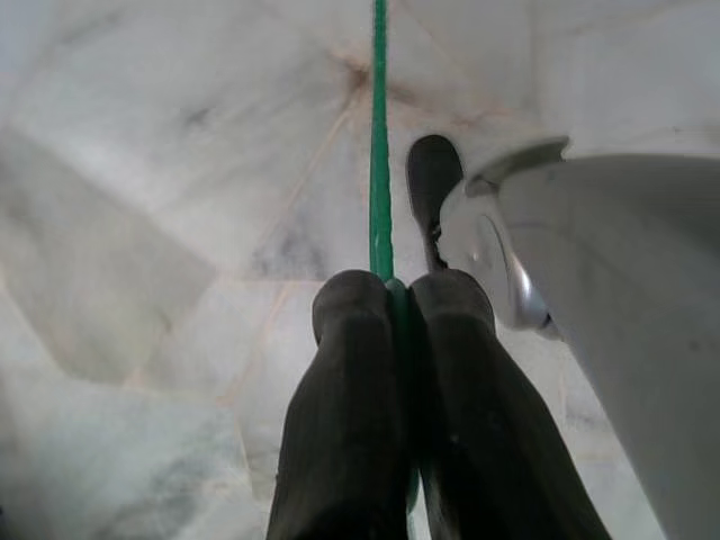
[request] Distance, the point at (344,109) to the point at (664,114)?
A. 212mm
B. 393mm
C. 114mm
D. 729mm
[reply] B
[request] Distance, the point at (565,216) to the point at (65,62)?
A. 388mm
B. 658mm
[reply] B
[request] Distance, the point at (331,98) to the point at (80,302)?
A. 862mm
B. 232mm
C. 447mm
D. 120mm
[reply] C
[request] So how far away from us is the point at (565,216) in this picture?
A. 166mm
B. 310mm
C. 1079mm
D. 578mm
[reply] A
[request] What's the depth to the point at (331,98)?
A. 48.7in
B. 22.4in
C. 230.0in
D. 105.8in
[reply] B
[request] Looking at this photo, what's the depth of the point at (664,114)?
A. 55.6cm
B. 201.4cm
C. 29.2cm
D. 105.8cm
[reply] A
